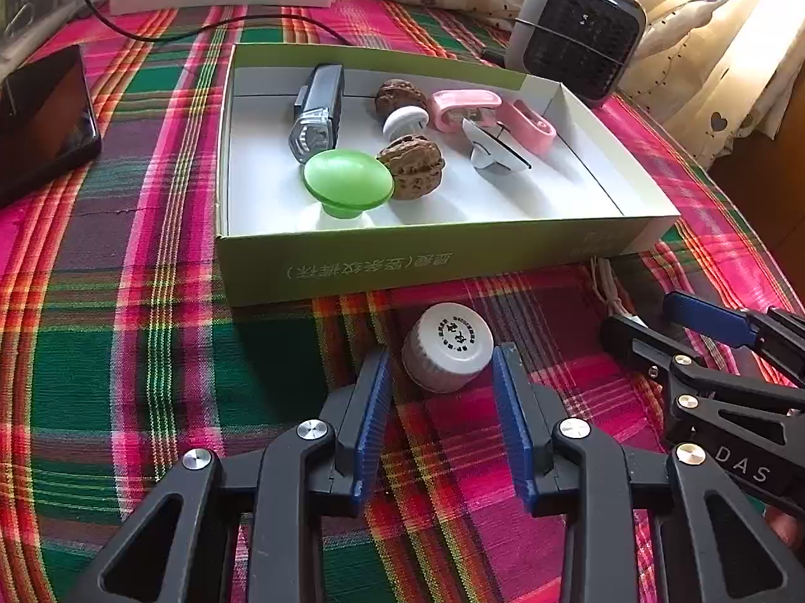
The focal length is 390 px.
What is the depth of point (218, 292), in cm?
12.3
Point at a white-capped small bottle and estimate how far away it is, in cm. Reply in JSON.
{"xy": [449, 355], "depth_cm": 11.9}
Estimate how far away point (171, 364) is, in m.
0.101
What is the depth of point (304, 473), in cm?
6.4
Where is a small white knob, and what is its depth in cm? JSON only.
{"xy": [405, 122], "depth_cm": 19.1}
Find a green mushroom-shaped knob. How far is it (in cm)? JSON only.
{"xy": [347, 183], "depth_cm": 13.1}
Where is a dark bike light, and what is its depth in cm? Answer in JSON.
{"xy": [317, 120], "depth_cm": 15.9}
